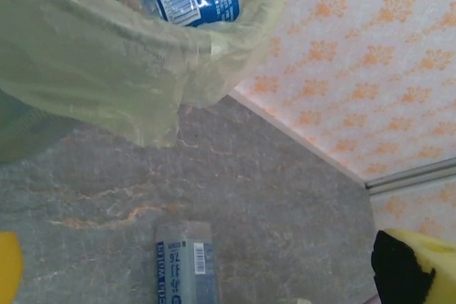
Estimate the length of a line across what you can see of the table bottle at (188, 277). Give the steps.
Actual span: about 6.7 cm
Opposite edges: (156, 278), (216, 277)
Span in the image = sqrt((216 - 156)^2 + (278 - 277)^2) = 60 px
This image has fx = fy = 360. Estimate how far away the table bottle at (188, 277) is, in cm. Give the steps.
Depth = focal length * actual span / span in the image = 360 * 6.7 / 60 = 40.2 cm
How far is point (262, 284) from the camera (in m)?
0.53
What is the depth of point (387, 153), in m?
0.84
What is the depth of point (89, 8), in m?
0.13
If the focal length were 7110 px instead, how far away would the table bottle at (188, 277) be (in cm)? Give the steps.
Depth = focal length * actual span / span in the image = 7110 * 6.7 / 60 = 794.0 cm
